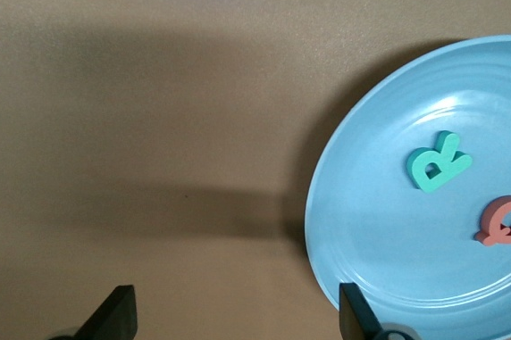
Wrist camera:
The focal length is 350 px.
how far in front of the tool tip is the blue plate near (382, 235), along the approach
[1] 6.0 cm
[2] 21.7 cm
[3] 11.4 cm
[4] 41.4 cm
[1] 6.0 cm
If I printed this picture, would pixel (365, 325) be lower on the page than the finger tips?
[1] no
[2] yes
[2] yes
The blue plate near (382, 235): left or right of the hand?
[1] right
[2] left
[1] right
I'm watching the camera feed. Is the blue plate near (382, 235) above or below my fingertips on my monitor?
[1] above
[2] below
[1] above
